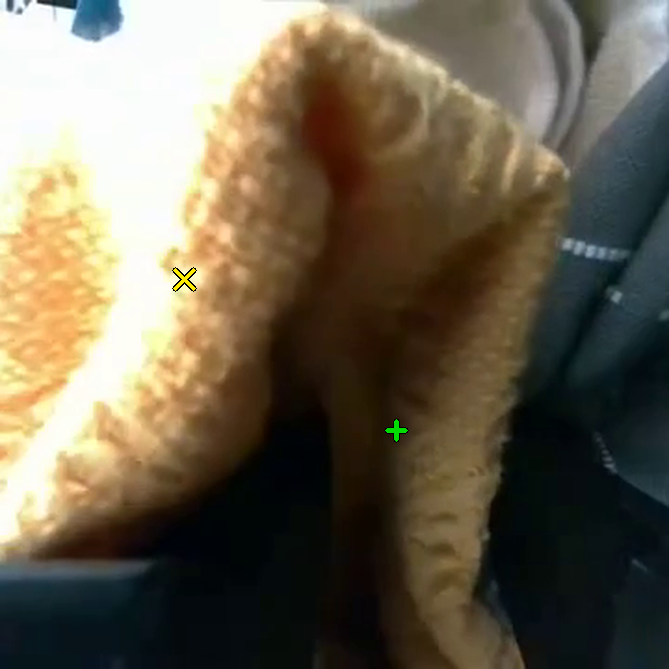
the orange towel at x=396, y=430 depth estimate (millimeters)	84
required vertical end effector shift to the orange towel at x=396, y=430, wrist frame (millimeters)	up by 14
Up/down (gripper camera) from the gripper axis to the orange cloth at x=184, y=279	up
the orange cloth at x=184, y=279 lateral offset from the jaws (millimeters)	left by 27
